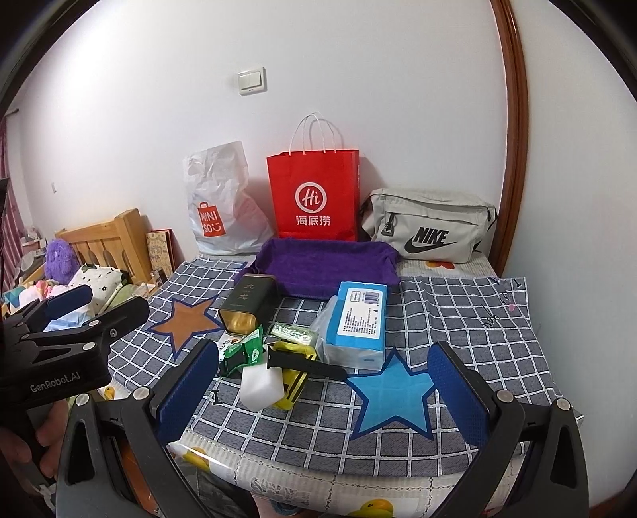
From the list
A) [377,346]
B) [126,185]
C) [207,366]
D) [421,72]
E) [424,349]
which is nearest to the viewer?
[207,366]

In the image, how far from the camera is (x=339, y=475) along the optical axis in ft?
0.734

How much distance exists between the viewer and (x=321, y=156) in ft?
1.850

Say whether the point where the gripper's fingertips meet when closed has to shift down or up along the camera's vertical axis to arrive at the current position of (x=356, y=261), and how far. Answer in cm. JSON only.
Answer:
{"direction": "up", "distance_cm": 6.0}

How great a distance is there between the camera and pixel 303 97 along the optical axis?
0.581 m

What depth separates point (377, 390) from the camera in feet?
1.067

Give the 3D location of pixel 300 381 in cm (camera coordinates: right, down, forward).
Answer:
(-3.0, 14.8, 30.3)

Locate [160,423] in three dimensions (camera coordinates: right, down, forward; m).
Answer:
(-0.053, 0.049, 0.055)

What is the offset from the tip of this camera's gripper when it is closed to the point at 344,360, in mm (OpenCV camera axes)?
(32, 101, 231)

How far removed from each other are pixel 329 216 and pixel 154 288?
0.801 meters

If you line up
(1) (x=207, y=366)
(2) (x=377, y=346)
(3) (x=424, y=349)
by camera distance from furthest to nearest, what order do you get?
(3) (x=424, y=349), (2) (x=377, y=346), (1) (x=207, y=366)

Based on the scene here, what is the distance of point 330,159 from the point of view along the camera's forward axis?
1.848 feet

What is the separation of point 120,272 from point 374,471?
1430 millimetres

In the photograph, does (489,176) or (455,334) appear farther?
(489,176)

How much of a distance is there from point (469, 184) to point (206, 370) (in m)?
0.796

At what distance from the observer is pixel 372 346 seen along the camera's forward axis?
1.105 feet

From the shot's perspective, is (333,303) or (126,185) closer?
(333,303)

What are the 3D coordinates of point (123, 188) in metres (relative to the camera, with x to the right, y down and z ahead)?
(-0.958, -0.395, 0.831)

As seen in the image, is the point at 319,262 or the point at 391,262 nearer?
the point at 391,262

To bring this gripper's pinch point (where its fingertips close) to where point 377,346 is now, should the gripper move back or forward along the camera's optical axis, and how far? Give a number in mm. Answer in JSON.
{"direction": "forward", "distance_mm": 206}

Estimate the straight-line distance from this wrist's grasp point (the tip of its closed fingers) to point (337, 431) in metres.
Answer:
0.233

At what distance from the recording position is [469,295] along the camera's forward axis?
1.613ft

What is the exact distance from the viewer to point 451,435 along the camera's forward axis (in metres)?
0.243

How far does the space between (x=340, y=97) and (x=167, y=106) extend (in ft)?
2.118

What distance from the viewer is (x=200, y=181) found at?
558 millimetres

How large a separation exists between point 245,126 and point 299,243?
41.8 cm

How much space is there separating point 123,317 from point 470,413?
0.578 ft
